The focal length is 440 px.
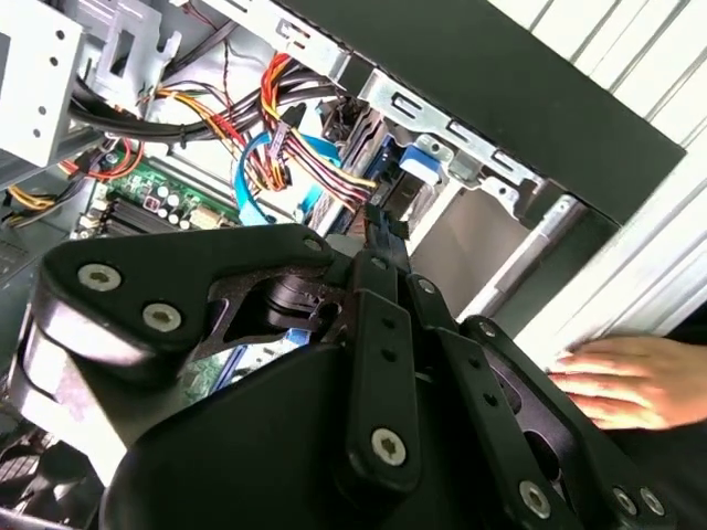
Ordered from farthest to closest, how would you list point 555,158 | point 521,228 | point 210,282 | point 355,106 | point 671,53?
point 671,53 → point 355,106 → point 521,228 → point 555,158 → point 210,282

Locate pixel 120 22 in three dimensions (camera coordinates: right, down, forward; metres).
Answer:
(-0.131, -0.137, 0.246)

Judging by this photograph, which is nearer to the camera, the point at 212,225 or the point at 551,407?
the point at 551,407

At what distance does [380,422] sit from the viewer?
6.7 centimetres

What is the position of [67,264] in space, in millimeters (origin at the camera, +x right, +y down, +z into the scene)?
(-45, 0, 68)

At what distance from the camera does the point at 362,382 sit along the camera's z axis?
0.239ft

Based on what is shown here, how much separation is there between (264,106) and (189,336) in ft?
0.47

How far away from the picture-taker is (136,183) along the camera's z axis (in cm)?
33.7

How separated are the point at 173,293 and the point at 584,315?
1.411ft

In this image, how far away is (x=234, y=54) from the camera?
305mm

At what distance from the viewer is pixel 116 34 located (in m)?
0.25

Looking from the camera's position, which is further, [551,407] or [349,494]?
[551,407]

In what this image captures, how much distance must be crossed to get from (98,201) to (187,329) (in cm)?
30.5

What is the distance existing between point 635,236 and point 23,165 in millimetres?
449

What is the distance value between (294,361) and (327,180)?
0.410ft

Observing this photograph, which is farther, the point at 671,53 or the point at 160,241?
the point at 671,53

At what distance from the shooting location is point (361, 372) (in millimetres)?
75

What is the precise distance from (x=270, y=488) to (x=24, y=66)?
186 mm

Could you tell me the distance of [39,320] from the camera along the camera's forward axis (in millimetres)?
66

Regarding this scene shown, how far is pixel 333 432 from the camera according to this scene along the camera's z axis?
70mm

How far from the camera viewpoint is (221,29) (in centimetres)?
28.7

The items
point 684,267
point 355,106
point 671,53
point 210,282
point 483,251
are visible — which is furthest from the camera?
point 684,267

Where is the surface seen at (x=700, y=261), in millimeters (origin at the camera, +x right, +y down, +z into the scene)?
(314, -1, 388)
